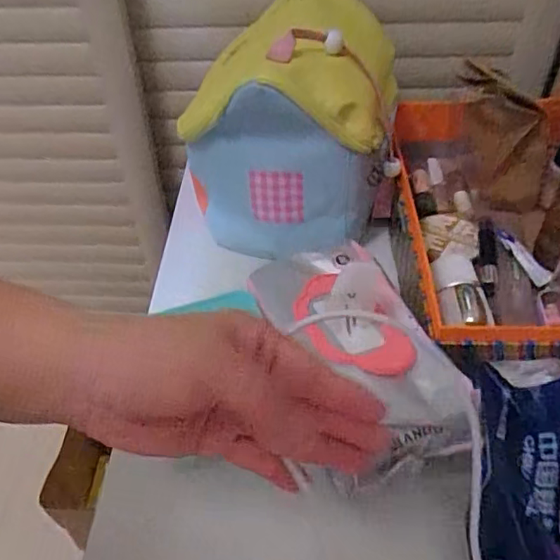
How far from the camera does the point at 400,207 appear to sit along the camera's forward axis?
1.751 feet

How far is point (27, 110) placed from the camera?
798 millimetres

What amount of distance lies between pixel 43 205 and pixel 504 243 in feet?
2.32

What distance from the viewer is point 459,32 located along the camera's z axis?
750 millimetres

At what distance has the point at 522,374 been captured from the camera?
41.0 centimetres

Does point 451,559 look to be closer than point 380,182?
Yes

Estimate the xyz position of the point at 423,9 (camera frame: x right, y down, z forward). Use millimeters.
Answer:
(184, -347, 739)

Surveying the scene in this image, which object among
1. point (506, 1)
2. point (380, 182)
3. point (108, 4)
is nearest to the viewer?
point (380, 182)

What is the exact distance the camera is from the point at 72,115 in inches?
30.79

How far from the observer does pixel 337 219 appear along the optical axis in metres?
0.53

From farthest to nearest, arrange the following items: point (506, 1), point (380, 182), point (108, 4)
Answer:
point (506, 1) > point (108, 4) > point (380, 182)

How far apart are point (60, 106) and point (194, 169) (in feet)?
1.11

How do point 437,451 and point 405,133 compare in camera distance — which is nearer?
point 437,451

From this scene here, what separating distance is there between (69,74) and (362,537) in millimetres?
670

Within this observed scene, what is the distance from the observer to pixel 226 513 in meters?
0.36

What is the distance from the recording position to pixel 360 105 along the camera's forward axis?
1.544 ft

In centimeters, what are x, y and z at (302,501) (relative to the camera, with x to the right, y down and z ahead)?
(1.5, 14.7, 36.9)

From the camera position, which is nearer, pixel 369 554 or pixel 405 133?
pixel 369 554

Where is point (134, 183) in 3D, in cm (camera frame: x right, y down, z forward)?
(-21.9, -14.5, 84.2)

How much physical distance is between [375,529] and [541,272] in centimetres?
29.2

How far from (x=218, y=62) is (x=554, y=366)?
55.8cm

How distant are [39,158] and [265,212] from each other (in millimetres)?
502

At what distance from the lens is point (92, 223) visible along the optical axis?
91.3cm
